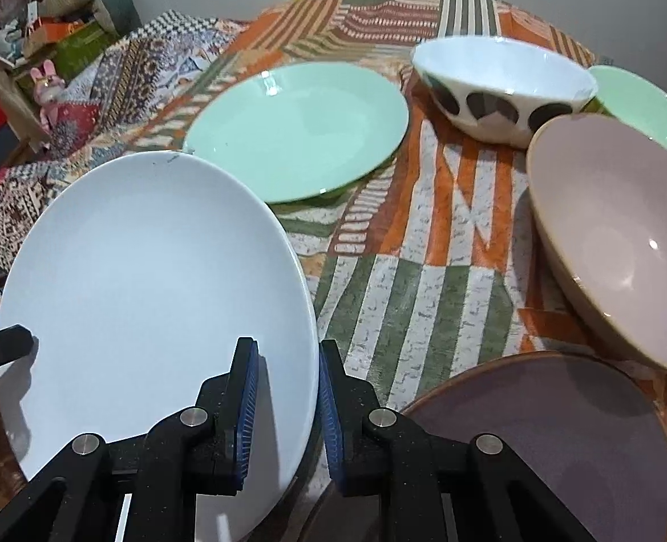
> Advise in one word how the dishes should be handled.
Gently
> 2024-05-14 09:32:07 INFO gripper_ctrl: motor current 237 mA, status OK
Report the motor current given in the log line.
237 mA
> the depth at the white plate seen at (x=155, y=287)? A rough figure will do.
Depth: 6 inches.
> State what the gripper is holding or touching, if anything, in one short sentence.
The gripper has its fingers on either side of the rim of a white plate.
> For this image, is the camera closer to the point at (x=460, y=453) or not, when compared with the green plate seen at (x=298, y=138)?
yep
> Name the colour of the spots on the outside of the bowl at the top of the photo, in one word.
Black
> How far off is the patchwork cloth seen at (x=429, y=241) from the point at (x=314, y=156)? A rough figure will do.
approx 5 inches
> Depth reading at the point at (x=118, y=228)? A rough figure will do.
That's 6 inches.
